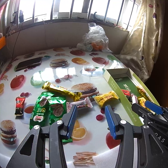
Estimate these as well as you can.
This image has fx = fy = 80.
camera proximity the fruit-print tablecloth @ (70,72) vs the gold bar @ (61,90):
gold bar
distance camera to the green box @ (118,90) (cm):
25
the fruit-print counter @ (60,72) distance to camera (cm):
32
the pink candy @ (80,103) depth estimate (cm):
21
